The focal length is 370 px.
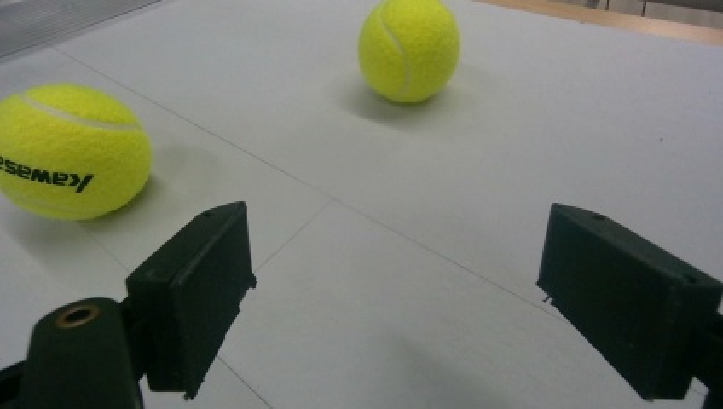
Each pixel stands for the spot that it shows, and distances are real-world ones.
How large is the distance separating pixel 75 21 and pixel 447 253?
42.8 cm

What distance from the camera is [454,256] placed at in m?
0.17

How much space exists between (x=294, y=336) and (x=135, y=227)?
0.357 ft

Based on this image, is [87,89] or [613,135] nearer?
[87,89]

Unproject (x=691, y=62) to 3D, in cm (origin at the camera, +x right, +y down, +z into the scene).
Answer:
(25.4, -10.9, 28.3)

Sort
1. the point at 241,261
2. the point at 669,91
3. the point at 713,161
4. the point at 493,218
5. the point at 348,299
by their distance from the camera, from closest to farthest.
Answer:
the point at 241,261 → the point at 348,299 → the point at 493,218 → the point at 713,161 → the point at 669,91

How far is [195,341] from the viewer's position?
6.9cm

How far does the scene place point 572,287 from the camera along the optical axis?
0.285ft

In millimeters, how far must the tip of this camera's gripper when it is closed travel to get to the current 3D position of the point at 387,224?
75

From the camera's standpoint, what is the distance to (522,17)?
352mm

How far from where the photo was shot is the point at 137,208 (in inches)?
7.97

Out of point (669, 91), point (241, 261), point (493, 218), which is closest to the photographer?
point (241, 261)

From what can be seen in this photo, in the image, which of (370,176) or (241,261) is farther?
(370,176)

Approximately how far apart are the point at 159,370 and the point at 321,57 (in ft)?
0.95

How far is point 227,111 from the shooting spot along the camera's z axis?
0.862 ft

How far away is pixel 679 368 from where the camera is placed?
0.07m

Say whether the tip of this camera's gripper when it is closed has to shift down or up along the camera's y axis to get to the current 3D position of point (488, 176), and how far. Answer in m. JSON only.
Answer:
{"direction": "up", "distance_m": 0.022}

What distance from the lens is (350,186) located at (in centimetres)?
20.7

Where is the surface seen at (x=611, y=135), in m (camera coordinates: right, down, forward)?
(0.155, -0.042, 0.227)

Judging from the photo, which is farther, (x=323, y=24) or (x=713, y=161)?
(x=323, y=24)

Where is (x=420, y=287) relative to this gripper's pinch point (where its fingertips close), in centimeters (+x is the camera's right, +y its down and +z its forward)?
(1.7, 3.0, 5.0)

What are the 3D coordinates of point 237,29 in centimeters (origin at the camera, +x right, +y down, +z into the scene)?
(-12.0, -17.1, 36.1)

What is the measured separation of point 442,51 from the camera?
0.22m

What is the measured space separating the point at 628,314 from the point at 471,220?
116 mm

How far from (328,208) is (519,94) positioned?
0.542 ft

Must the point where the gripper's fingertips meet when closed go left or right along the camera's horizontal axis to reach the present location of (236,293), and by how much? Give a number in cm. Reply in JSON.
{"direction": "left", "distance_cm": 3.8}

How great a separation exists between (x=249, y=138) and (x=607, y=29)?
32.4 centimetres
